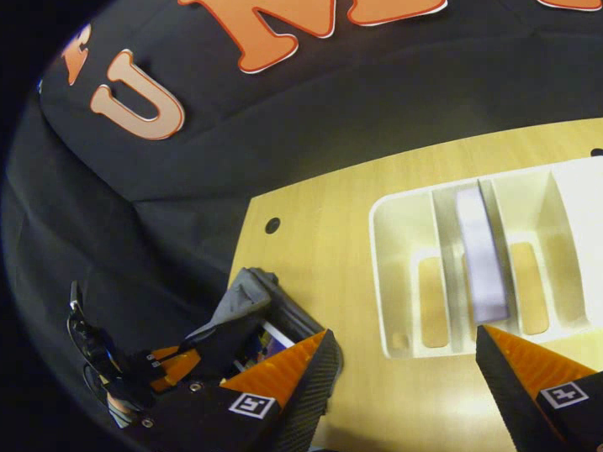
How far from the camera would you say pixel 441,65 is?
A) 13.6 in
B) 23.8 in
A) 13.6 in
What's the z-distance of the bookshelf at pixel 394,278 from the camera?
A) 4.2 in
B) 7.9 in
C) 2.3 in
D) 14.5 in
D) 14.5 in
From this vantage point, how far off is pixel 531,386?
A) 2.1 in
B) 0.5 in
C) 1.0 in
A) 2.1 in
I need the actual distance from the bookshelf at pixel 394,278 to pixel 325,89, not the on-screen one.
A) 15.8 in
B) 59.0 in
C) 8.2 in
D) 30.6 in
A) 15.8 in
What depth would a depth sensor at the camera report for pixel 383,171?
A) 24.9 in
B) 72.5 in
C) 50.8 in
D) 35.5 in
A) 24.9 in
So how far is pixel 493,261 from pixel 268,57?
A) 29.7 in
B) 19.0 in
B) 19.0 in
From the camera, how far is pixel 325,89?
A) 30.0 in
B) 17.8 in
B) 17.8 in
